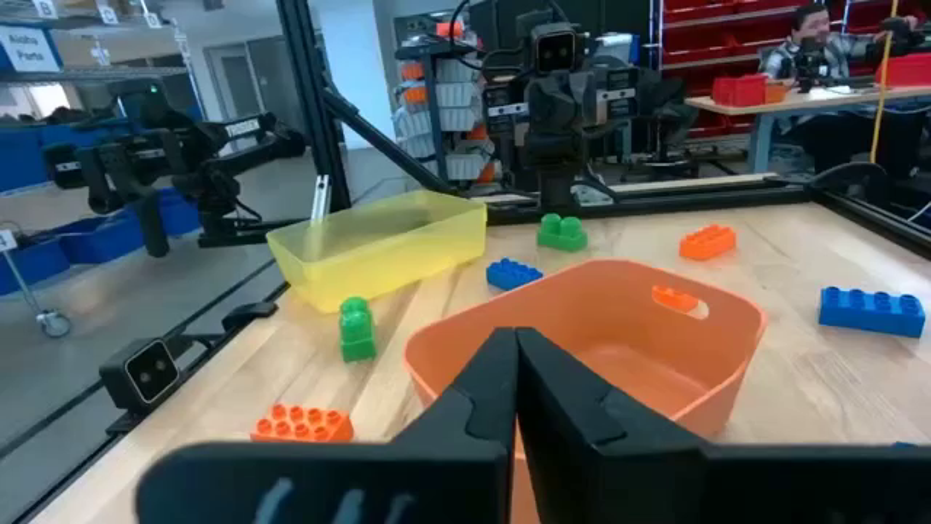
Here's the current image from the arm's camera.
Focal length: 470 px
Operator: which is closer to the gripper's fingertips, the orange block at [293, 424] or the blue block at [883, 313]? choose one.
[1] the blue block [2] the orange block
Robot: 2
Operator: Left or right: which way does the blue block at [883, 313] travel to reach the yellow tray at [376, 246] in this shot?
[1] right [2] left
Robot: 2
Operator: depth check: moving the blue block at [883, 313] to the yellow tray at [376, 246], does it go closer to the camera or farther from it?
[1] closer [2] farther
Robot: 2
